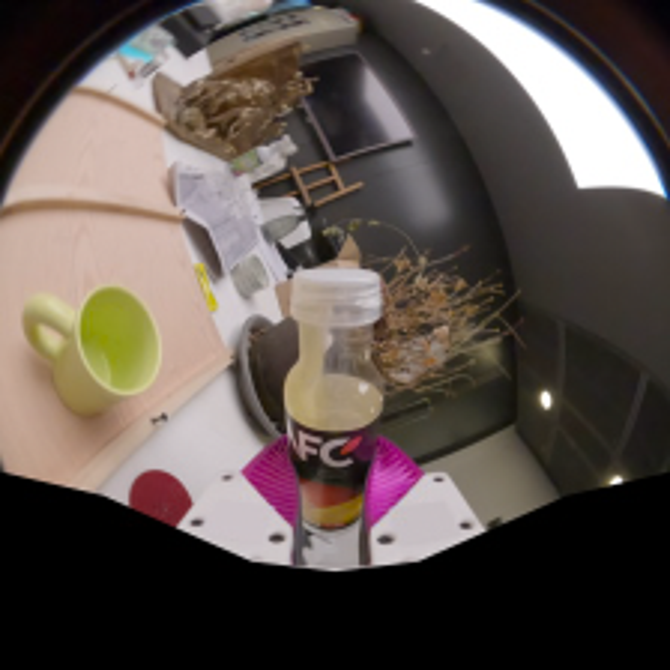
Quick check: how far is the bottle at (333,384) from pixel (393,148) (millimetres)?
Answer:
2686 mm
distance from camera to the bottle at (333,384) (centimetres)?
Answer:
9.9 cm
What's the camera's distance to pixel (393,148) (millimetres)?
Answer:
2006 mm
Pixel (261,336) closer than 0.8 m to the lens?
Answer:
yes
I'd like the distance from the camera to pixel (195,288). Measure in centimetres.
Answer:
38.0 cm
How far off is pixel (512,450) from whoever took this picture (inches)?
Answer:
113.4 in
